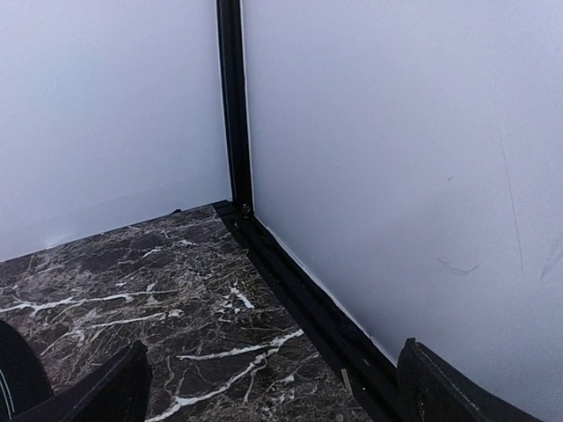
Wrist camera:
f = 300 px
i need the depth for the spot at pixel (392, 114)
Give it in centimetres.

About 21.1 centimetres.

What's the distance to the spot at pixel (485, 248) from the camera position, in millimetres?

Approximately 163 millimetres.

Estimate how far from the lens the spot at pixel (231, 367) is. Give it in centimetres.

Roughly 23.2 centimetres from the viewpoint.

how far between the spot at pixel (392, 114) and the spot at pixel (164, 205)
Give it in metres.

I get 0.401 metres.

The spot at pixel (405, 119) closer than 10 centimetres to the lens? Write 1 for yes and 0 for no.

0

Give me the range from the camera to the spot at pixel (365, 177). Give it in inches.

About 10.1 inches.

